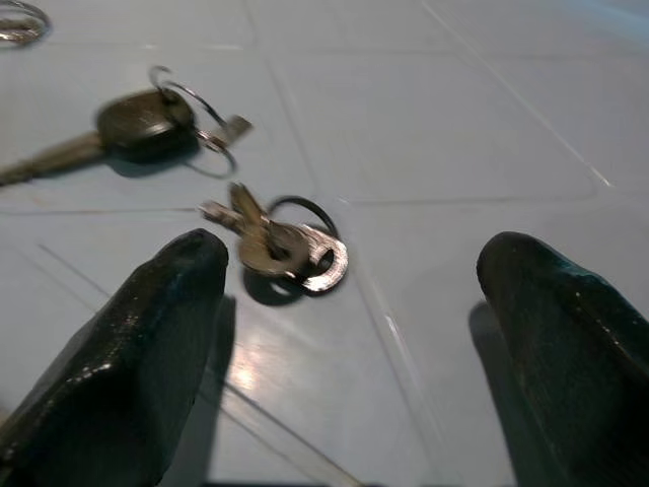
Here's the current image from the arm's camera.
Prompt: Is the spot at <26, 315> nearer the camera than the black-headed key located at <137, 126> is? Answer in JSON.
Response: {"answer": true}

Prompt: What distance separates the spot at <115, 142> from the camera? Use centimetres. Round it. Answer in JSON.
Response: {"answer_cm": 13}

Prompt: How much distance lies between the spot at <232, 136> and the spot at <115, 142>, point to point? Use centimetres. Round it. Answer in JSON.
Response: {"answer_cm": 4}

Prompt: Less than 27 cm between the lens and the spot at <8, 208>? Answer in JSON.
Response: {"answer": true}

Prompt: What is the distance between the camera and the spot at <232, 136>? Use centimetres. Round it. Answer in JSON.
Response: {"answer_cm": 15}

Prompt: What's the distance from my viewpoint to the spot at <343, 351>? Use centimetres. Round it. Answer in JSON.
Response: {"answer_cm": 10}

